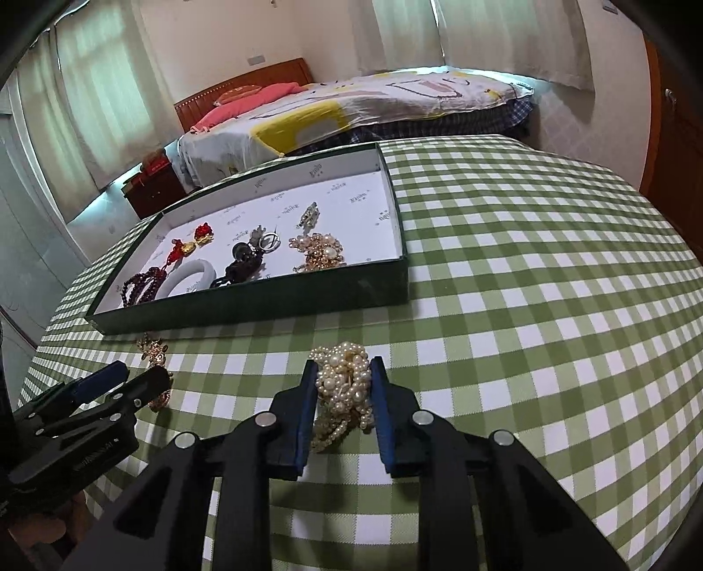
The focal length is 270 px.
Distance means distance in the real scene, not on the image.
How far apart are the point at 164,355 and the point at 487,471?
21.7 cm

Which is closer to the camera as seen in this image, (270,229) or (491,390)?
(491,390)

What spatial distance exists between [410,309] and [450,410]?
6.5 centimetres

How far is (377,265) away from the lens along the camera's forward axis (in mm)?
133

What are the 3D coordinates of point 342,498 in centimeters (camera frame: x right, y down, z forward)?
(0.0, 8.5, 9.4)

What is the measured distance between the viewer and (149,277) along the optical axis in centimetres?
25.5

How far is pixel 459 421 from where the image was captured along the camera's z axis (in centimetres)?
10.5

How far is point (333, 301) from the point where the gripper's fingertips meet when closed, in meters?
0.047

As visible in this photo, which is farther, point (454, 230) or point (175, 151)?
point (175, 151)

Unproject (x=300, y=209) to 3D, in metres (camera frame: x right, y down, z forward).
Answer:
(-0.042, -0.095, 0.265)

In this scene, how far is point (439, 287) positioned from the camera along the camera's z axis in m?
0.159

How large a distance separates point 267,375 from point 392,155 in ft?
0.978

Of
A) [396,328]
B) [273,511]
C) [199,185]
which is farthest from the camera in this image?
[199,185]

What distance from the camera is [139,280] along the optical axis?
0.825 ft

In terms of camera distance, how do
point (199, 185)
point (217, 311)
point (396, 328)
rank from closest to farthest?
point (396, 328) < point (217, 311) < point (199, 185)

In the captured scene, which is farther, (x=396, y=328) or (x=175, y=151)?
(x=175, y=151)

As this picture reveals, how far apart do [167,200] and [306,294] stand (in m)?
2.268

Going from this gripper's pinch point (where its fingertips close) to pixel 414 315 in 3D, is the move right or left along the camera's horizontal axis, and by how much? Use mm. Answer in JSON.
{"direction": "right", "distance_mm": 41}

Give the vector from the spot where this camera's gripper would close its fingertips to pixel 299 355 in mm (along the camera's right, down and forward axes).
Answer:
(-25, -6, 22)

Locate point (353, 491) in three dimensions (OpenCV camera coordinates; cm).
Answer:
(0.5, 8.2, 9.6)

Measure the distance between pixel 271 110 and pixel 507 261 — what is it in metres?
0.842

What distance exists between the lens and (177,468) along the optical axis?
0.049 meters

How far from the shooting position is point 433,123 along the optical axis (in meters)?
0.651

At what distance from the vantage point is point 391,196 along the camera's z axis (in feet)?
0.611

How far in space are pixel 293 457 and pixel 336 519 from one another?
0.193 ft

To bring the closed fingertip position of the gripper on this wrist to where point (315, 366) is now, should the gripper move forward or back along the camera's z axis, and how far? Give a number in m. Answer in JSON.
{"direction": "back", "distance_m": 0.020}

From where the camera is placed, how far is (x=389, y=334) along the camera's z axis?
0.480 ft
